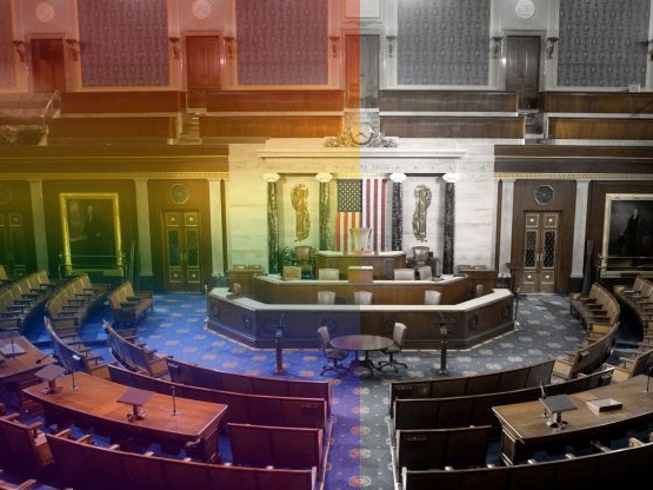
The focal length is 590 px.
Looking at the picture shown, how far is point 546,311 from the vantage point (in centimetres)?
1357

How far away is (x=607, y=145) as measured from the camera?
1441 centimetres

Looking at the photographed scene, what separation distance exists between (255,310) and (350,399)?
3.20m

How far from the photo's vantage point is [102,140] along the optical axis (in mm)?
15835

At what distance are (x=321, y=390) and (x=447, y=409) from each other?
1.64 m

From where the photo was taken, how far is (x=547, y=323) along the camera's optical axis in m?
12.7

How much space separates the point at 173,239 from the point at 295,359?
6.84 m

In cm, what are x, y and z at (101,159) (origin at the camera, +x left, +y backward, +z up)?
(568, -1520, 216)

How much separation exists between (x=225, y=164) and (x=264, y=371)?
22.9ft

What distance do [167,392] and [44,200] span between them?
10.5m

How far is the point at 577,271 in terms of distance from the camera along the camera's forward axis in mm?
15181

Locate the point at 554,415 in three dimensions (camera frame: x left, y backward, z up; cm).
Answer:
(-250, -627, -186)

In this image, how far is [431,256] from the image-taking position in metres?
15.1

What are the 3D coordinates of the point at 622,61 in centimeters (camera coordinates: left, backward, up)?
(-864, -1661, 533)

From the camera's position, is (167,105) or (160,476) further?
(167,105)

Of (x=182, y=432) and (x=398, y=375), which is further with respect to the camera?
(x=398, y=375)

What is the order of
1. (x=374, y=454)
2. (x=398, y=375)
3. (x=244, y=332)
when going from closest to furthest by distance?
(x=374, y=454) < (x=398, y=375) < (x=244, y=332)

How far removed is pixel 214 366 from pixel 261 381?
3.03 meters

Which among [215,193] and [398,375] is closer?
[398,375]

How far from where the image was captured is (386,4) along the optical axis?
16.6 metres

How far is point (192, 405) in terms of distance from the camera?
6.84 m

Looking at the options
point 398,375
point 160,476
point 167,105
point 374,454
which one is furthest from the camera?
point 167,105

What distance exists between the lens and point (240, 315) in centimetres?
1162
